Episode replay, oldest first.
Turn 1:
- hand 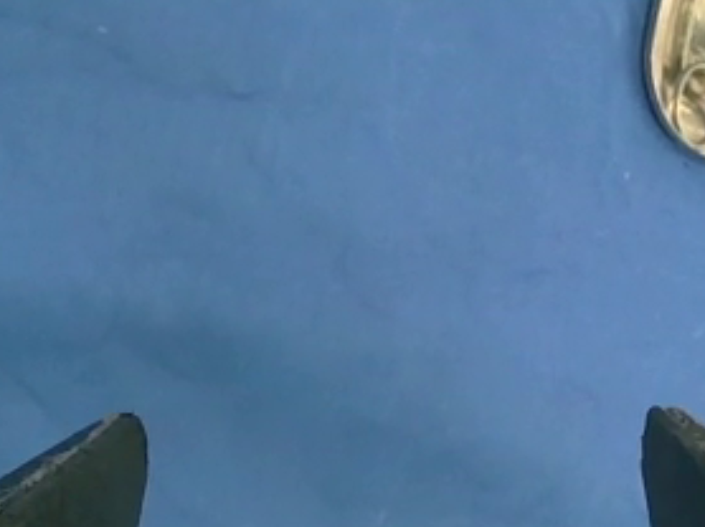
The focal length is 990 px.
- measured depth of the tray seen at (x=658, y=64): 314 mm
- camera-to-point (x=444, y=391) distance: 303 mm
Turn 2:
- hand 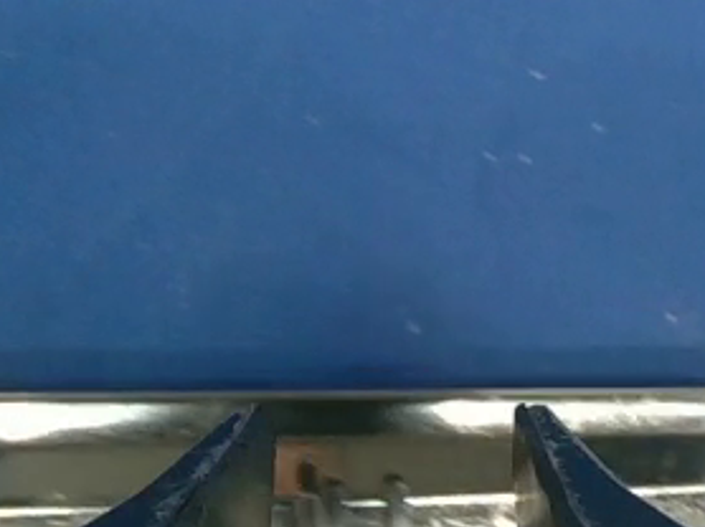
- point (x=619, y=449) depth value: 180 mm
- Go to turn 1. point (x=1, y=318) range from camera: 263 mm
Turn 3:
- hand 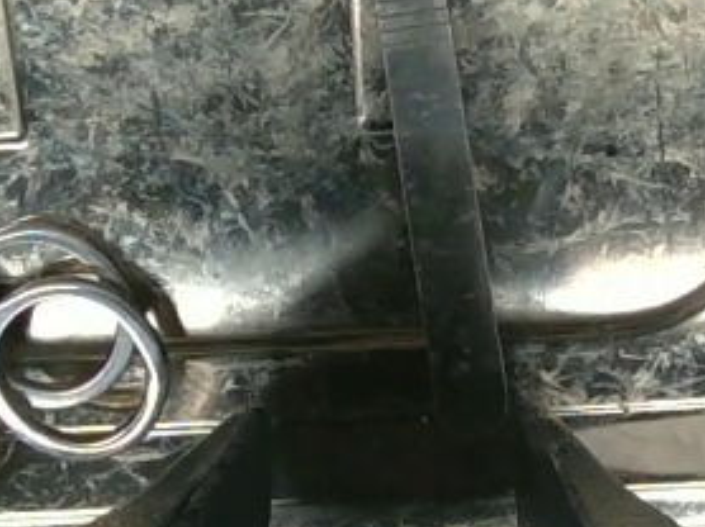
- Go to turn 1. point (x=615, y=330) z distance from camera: 319 mm
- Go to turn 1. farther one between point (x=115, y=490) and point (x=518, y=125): point (x=518, y=125)
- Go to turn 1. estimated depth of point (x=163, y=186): 271 mm
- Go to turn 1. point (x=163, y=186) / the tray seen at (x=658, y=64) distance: 162 mm
